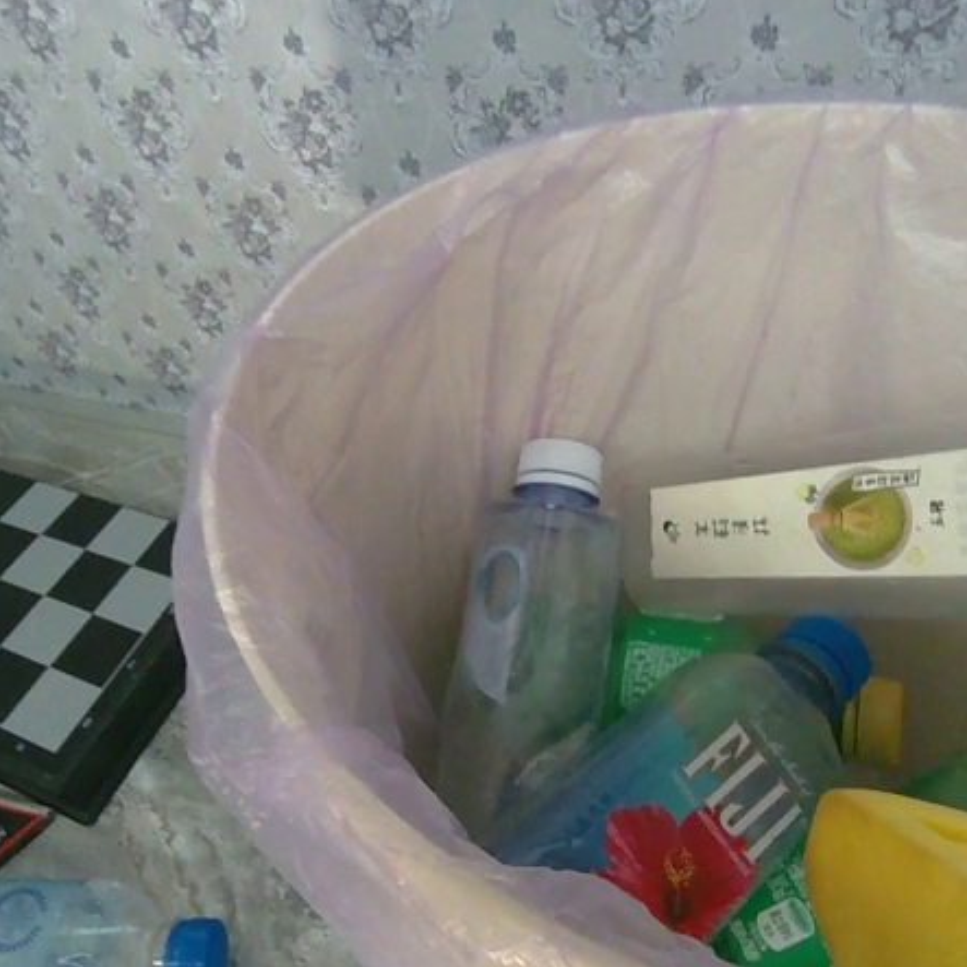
Which object has less sideways clearance from the picture's right border, the frosted bottle at <944, 520> or the blue-capped bottle at <682, 804>? Answer: the frosted bottle
With the camera held level facing south, which way from centre lies the frosted bottle at <944, 520>, west or east? Answer: west
